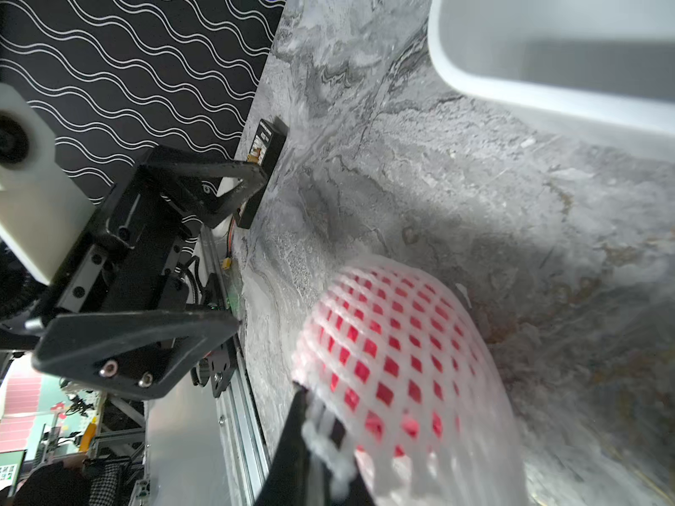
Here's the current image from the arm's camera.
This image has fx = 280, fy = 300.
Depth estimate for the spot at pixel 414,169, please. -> 7.9 in.
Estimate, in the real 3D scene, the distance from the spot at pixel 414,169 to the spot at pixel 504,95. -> 4.2 in.
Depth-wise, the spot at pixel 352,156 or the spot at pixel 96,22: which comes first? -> The spot at pixel 352,156.
